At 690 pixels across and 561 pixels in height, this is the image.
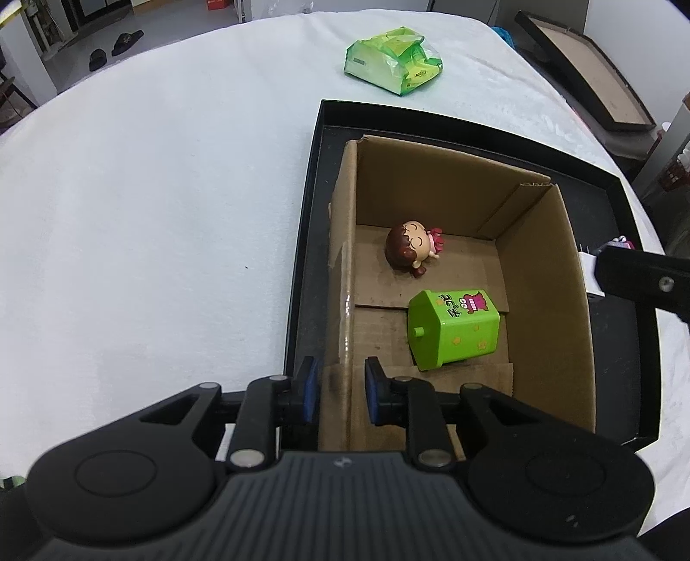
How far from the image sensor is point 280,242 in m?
0.263

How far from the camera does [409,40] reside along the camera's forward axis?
355 mm

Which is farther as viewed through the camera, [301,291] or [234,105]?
[234,105]

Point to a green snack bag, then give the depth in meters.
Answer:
(393, 61), 0.323 meters

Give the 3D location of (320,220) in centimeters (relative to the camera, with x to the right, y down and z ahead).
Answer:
(-1.8, -5.7, 26.9)

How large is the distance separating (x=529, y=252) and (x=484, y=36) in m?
0.564

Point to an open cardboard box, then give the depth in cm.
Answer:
(544,276), 20.2 cm

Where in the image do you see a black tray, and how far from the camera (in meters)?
(306,259), 0.255 meters

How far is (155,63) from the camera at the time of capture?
0.375m

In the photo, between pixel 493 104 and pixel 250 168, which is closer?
pixel 250 168

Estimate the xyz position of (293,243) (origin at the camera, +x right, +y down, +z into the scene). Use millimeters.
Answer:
(-39, -37, 263)

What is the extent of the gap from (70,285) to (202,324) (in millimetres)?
164

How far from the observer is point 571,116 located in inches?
15.42

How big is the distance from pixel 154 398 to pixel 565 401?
296mm

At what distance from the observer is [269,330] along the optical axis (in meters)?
0.236

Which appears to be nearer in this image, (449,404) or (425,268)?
(449,404)

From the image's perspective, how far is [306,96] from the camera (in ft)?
1.131

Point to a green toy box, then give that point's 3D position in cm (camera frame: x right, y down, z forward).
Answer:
(453,330), at (7.0, 2.7, 19.1)

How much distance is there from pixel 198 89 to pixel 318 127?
22.2 centimetres

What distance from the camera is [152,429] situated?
63 millimetres

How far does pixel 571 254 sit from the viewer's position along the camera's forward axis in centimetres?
17.3
